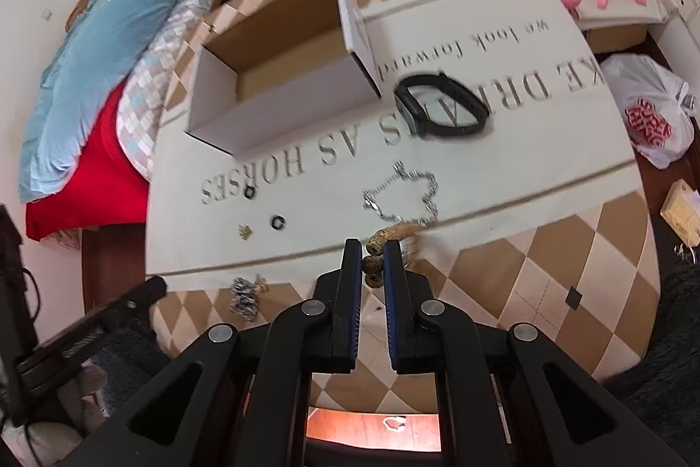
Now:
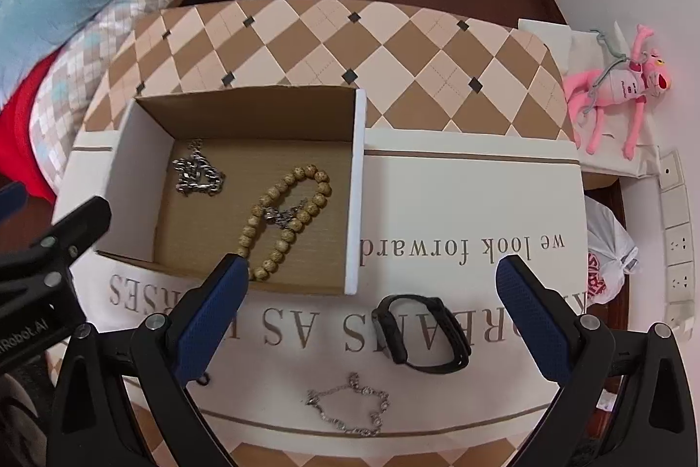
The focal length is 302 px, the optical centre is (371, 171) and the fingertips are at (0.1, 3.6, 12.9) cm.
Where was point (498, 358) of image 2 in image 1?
[524, 121]
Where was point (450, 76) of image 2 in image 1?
out of view
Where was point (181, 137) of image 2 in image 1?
[241, 68]
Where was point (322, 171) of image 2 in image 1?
[338, 38]
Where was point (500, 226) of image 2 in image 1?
[483, 26]
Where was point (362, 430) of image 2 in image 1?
[420, 219]
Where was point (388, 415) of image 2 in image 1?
[440, 198]
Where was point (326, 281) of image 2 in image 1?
[356, 95]
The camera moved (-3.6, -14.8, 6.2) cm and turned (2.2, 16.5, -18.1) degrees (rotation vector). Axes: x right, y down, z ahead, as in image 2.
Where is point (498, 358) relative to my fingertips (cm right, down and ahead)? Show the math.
In image 1: (524, 121)
Lens distortion: too large to triangulate
Depth: about 18.8 cm
Right of the camera: about 10.0 cm
Down from the camera: about 14.6 cm
Offset = (right, down, depth) - fingertips = (10.0, 14.6, 18.8) - (0.1, 3.6, 12.9) = (9.9, 11.0, 5.9) cm
Between the fingers? no
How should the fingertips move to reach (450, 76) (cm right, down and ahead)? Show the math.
In image 1: out of view, so can't triangulate
Depth: about 27.6 cm
Right of the camera: about 7.6 cm
Down from the camera: about -9.2 cm
Offset = (right, down, depth) - fingertips = (7.6, -9.2, 27.6) - (0.1, 3.6, 12.9) = (7.5, -12.8, 14.7) cm
Between the fingers? no
